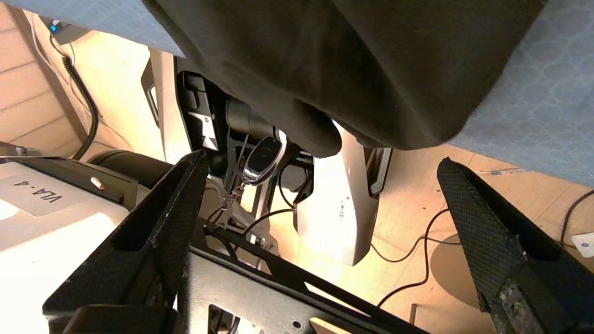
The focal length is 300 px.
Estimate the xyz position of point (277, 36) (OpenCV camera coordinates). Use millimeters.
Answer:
(-6, -39, 88)

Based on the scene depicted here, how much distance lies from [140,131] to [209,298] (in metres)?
1.332

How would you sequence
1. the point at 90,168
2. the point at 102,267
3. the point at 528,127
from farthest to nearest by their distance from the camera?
the point at 90,168
the point at 528,127
the point at 102,267

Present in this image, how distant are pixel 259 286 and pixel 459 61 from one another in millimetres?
207

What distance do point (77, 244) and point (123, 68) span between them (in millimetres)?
1184

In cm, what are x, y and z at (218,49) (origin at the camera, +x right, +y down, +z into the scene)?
(-2.5, -3.7, 9.2)

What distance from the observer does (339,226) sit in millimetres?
675

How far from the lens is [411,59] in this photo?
0.075 meters

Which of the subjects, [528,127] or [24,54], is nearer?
[528,127]

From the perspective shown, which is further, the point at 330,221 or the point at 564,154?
the point at 330,221

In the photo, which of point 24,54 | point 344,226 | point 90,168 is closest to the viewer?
point 90,168

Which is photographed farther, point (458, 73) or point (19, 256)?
point (19, 256)

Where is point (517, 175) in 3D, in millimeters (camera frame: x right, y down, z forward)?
(540, 18, 725)

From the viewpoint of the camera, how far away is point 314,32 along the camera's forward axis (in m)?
0.086

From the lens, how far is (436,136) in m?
0.092

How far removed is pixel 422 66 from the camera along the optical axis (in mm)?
76

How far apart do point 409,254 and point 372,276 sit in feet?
0.717

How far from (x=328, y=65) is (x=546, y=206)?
896 mm

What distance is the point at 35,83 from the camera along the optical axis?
1.237 meters

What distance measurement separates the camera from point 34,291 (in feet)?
0.824

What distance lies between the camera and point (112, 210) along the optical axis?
289 millimetres

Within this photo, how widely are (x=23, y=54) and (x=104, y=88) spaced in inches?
11.33

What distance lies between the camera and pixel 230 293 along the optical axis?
0.242 metres
